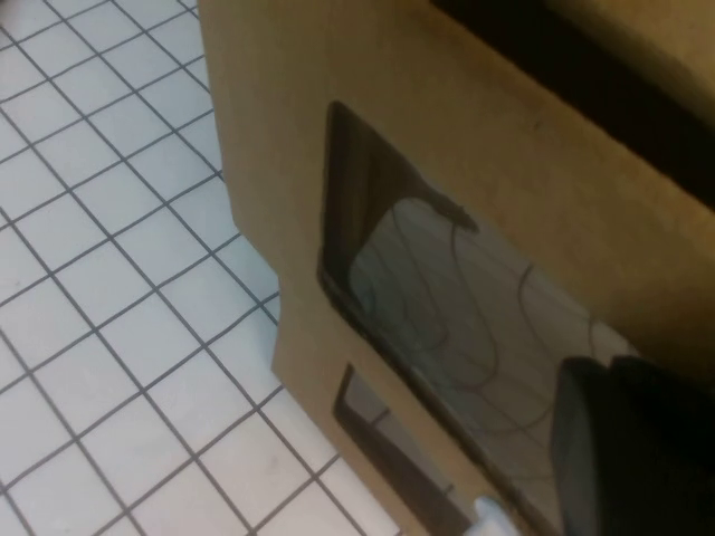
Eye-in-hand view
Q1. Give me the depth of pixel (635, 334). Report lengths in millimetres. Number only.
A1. 125

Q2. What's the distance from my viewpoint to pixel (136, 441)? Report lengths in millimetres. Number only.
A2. 348

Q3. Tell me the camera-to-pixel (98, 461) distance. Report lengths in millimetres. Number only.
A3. 342

